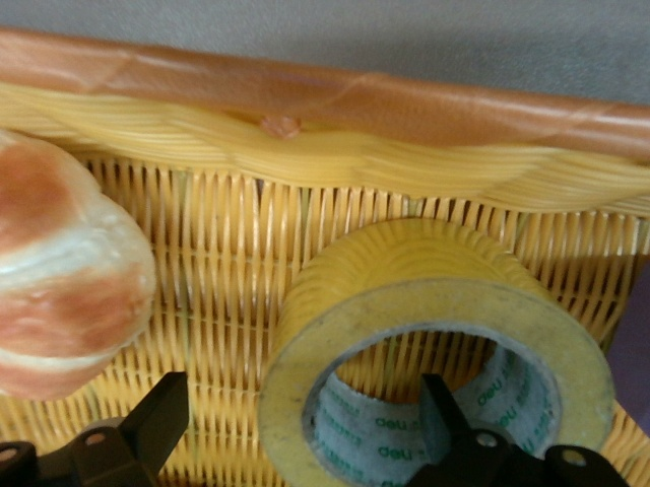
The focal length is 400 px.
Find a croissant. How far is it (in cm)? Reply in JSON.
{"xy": [61, 264], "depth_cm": 11.3}
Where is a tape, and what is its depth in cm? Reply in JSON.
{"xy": [437, 264], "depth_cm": 11.6}
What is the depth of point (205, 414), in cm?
19.2
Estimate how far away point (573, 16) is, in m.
0.127
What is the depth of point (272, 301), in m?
0.166
